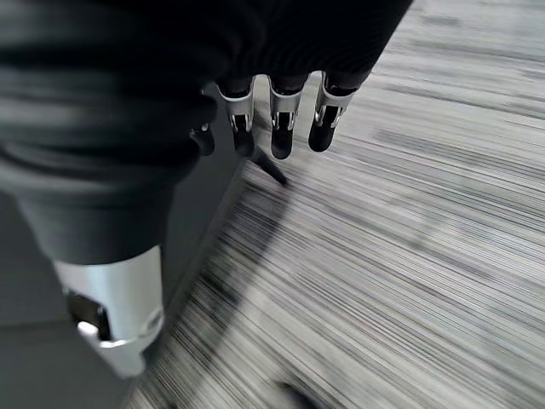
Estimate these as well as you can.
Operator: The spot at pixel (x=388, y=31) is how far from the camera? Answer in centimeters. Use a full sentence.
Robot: The camera is separated from the spot at pixel (x=388, y=31) by 8.2 centimeters.
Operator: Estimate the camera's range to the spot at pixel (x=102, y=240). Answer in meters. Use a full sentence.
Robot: From the viewpoint of this photo, the spot at pixel (x=102, y=240) is 0.063 meters away.
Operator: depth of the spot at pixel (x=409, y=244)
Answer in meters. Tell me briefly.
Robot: The spot at pixel (x=409, y=244) sits 0.594 meters from the camera.
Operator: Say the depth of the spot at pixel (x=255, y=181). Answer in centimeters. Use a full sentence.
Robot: In this image, the depth of the spot at pixel (x=255, y=181) is roughly 80.4 centimeters.
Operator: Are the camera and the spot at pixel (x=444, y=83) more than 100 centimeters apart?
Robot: no
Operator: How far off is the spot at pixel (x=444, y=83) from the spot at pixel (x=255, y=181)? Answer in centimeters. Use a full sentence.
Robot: As the crow flies, the spot at pixel (x=255, y=181) to the spot at pixel (x=444, y=83) is 52.7 centimeters.
